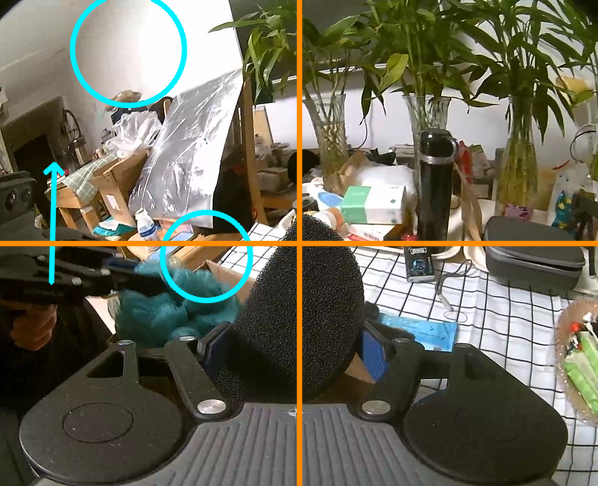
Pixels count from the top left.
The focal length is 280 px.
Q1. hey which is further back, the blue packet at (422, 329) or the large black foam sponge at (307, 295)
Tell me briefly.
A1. The blue packet, by depth.

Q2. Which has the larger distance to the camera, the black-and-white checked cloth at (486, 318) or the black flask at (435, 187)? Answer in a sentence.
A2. It would be the black flask.

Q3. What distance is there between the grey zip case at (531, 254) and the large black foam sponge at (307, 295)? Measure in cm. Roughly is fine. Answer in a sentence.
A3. They're about 44 cm apart.

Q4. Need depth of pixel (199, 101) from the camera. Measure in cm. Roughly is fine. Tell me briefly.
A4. Looks like 85 cm.

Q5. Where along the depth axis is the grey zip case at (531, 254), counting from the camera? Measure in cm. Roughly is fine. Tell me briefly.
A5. 34 cm or so.

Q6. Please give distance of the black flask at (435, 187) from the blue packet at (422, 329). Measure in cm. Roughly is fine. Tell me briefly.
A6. Somewhere around 25 cm.

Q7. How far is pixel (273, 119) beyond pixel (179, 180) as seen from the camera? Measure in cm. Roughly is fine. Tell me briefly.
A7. By about 54 cm.

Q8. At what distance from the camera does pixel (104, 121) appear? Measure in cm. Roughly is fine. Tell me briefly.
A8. 204 cm, roughly.

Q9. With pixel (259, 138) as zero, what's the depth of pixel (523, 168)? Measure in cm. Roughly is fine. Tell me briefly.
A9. Close to -91 cm.

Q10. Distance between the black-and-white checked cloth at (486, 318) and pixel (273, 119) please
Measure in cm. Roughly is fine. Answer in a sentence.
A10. I'd say 138 cm.

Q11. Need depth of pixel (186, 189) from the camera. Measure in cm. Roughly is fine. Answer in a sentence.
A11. I'd estimate 80 cm.

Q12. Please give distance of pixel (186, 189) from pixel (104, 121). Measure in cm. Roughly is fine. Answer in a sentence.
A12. I'd say 230 cm.

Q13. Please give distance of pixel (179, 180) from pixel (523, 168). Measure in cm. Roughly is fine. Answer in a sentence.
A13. They're about 95 cm apart.

